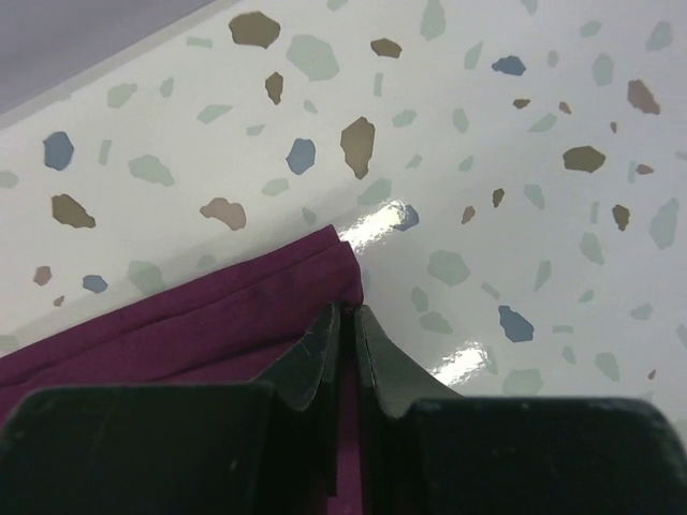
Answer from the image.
<question>What's the depth to pixel column 666, row 332?
(a) 34.1 centimeters (b) 20.5 centimeters</question>
<answer>b</answer>
<question>What's the as-the-crow-flies distance from pixel column 565, row 221 to pixel column 1, row 145?
(a) 37.4 centimeters (b) 24.5 centimeters (c) 16.1 centimeters</question>
<answer>b</answer>
<question>What depth does the camera see pixel column 50, row 281 at?
(a) 67.9 centimeters (b) 17.2 centimeters (c) 135.1 centimeters (d) 34.2 centimeters</question>
<answer>b</answer>
<question>What's the depth to pixel column 1, row 145?
(a) 11.3 centimeters (b) 7.6 centimeters (c) 25.1 centimeters (d) 16.9 centimeters</question>
<answer>d</answer>
<question>What distance separates pixel column 565, row 221 from the camera?
(a) 19.8 centimeters (b) 30.9 centimeters</question>
<answer>a</answer>
<question>How far from the camera would you say pixel column 100, row 237 is?
(a) 6.5 centimeters (b) 17.4 centimeters (c) 10.6 centimeters</question>
<answer>b</answer>
